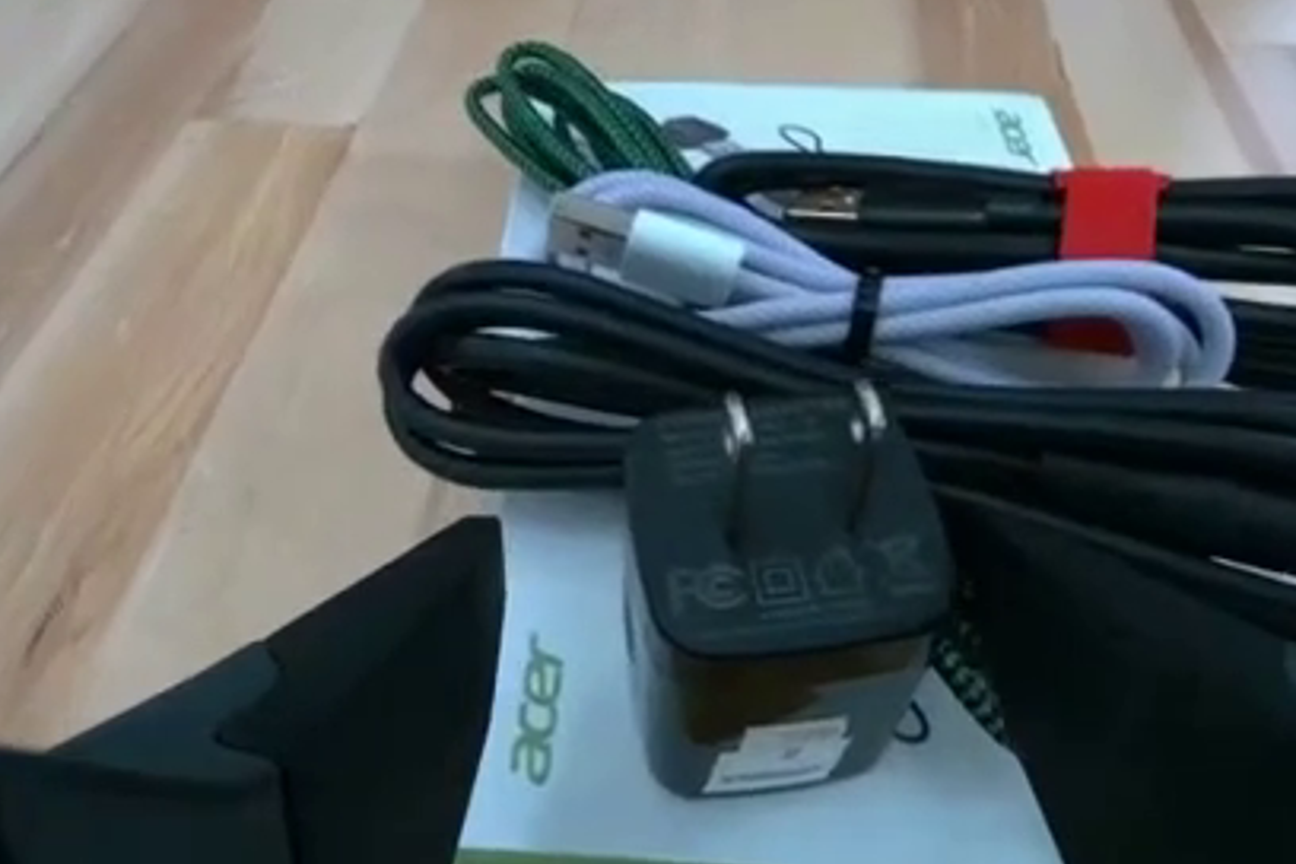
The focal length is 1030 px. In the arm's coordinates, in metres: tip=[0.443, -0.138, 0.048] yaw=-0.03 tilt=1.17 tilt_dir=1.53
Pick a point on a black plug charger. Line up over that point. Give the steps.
Black plug charger: at (783, 595)
Where the gripper would land: (749, 564)
Gap right in the image ≈ 0.002 m
Gap up in the image ≈ -0.007 m
Image right, in the arm's axes = (cos(yaw), sin(yaw)) = (cos(-0.03), sin(-0.03)) = (1.000, -0.030)
Image up, in the arm's axes = (-sin(yaw), cos(yaw)) = (0.030, 1.000)
Move = gap right * image right + gap up * image up = 0.002 * (1.000, -0.030) + (-0.007) * (0.030, 1.000) = (0.002, -0.007) m
New position = tip + move = (0.443, -0.138) + (0.002, -0.007) = (0.445, -0.145) m
Distance to move = sqrt(0.002^2 + (-0.007)^2) = 0.007 m
Lined up to begin with (within 0.02 m)? 0.007 < 0.02, so yes
